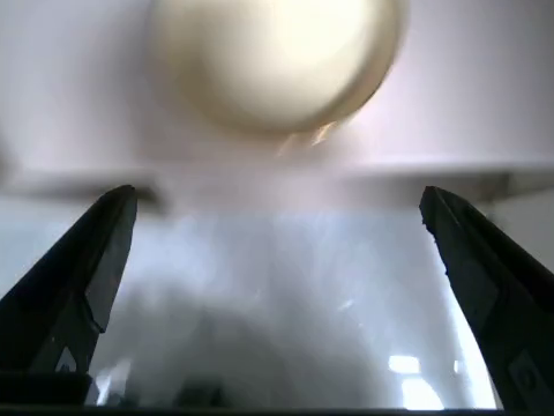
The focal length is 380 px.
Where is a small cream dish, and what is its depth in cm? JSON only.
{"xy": [278, 58], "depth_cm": 24.9}
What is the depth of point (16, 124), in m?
0.271
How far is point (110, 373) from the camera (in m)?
0.696
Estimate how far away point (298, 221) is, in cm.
66.0
